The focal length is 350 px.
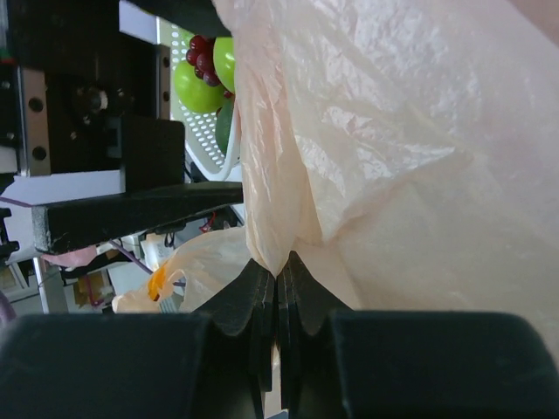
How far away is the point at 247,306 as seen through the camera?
0.082 metres

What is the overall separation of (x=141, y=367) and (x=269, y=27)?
18.2 cm

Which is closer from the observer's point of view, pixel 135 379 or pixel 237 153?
pixel 135 379

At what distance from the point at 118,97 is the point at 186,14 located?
0.056m

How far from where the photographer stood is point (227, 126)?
0.380m

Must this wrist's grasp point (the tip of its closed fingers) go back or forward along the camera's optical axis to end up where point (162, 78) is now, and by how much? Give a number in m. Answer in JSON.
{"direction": "forward", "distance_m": 0.054}

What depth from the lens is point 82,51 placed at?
15.2 cm

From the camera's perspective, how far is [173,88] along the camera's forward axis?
0.508 meters

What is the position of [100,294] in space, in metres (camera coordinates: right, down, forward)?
(-1.623, 0.789, 3.117)

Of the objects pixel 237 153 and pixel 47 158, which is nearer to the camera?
pixel 47 158

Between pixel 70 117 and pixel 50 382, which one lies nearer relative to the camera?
pixel 50 382

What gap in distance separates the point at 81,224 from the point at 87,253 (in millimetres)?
890

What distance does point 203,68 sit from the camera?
14.71 inches

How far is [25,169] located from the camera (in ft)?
0.469

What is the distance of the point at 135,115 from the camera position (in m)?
0.183

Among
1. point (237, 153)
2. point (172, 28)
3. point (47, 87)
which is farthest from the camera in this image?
point (172, 28)

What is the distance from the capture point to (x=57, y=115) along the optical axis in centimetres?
15.5

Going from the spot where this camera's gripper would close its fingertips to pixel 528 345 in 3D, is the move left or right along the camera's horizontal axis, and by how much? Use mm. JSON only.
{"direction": "right", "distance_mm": 26}

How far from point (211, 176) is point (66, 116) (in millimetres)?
261

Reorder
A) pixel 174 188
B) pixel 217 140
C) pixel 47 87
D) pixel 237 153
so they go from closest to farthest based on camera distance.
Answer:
pixel 47 87
pixel 174 188
pixel 237 153
pixel 217 140

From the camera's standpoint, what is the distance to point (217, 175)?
402mm

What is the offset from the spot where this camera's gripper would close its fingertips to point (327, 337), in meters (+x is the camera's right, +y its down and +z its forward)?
(0.008, -0.005, -0.112)

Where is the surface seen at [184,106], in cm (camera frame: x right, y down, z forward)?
(-13.0, -14.3, 47.8)

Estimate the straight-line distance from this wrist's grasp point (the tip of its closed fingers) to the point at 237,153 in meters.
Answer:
0.228

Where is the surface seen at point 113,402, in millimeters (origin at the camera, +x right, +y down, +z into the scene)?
(-14, 16, 28)

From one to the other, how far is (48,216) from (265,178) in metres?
0.088

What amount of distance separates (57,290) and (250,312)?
1206 mm
